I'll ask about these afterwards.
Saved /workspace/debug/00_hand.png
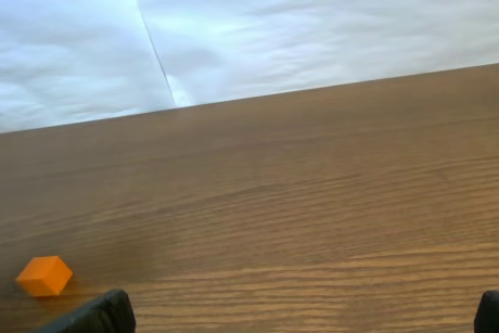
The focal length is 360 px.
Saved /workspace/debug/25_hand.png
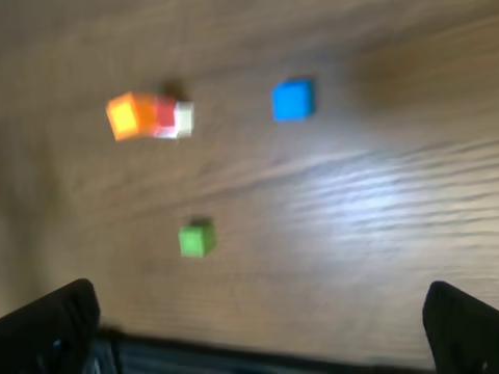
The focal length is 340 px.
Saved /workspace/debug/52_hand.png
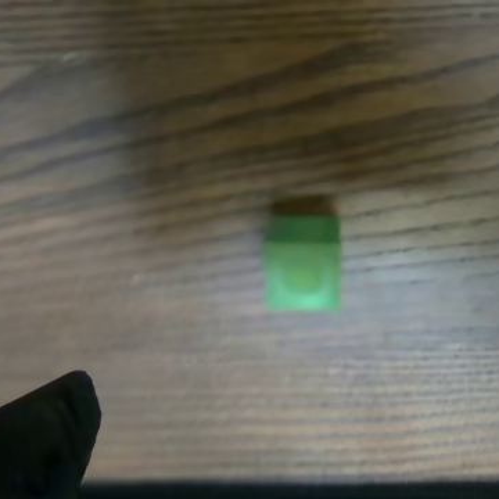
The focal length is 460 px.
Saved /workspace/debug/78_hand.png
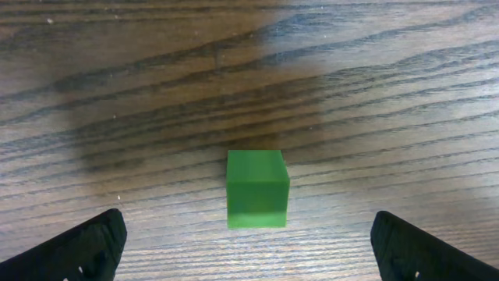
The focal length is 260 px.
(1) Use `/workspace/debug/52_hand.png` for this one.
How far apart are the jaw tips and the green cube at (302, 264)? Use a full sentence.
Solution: From the fingertips, the distance to the green cube at (302, 264) comes to 0.059 m.
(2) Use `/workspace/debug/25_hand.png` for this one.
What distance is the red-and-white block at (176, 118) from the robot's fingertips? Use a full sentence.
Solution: From the end effector fingertips to the red-and-white block at (176, 118) it is 0.250 m.
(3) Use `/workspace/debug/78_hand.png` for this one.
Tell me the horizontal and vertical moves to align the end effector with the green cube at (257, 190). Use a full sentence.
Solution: The in-plane displacement between the gripper axis and the green cube at (257, 190) amounts to 0.003 m right and 0.008 m up.
